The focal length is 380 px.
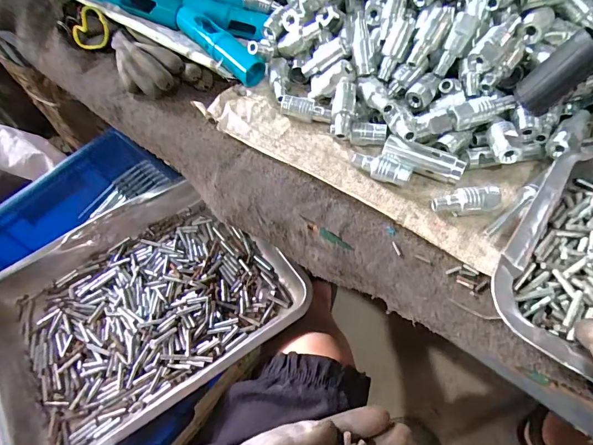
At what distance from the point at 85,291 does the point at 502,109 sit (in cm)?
51.2

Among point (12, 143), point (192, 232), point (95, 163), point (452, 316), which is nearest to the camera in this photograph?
point (452, 316)

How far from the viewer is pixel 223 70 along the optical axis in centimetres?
41.2

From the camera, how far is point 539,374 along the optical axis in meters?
0.258

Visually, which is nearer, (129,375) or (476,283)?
(476,283)

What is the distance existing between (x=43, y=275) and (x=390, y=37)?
0.498 metres

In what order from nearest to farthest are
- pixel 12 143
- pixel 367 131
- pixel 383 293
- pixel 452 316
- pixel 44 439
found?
pixel 452 316 < pixel 383 293 < pixel 367 131 < pixel 44 439 < pixel 12 143

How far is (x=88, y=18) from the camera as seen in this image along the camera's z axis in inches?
17.58

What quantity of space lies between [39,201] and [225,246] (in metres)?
0.347

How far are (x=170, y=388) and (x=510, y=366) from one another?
337mm

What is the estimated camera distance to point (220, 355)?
0.431 meters

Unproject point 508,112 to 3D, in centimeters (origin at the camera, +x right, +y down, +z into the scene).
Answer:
(19.0, -9.9, 34.1)

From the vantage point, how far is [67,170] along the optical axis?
0.634m

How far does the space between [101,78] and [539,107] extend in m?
0.449

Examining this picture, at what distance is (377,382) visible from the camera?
0.801 metres

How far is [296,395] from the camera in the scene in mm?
357

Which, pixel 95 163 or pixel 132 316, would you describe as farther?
pixel 95 163

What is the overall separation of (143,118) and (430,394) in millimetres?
723

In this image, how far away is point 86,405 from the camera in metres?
0.418

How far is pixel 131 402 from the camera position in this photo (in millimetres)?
417

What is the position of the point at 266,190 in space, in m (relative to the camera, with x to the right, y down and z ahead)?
(-0.027, -0.029, 0.346)

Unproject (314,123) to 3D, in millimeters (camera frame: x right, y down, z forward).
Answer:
(18, -100, 382)

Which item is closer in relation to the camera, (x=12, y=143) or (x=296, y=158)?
(x=296, y=158)
